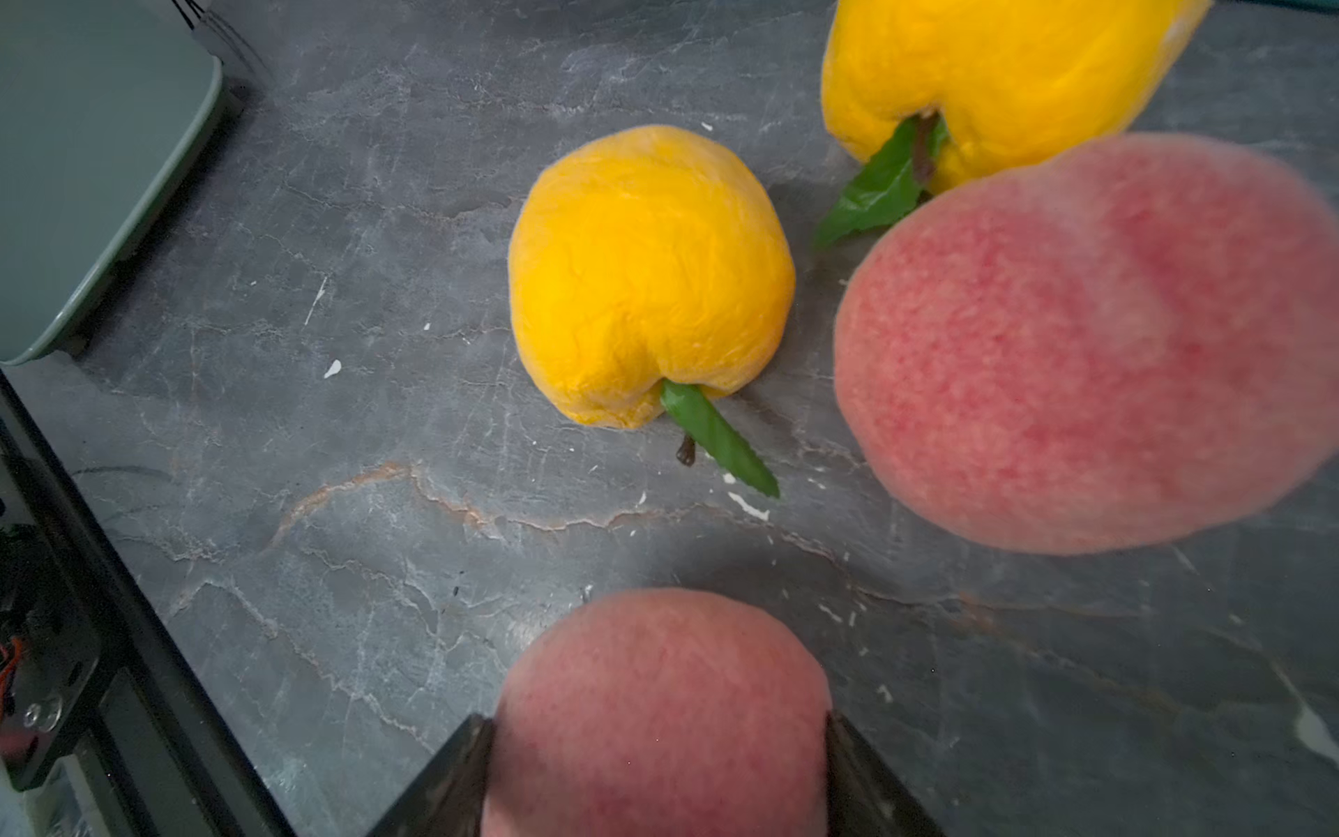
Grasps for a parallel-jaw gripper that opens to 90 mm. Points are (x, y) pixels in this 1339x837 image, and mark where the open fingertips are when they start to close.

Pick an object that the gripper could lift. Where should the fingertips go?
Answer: [[531, 414], [807, 197]]

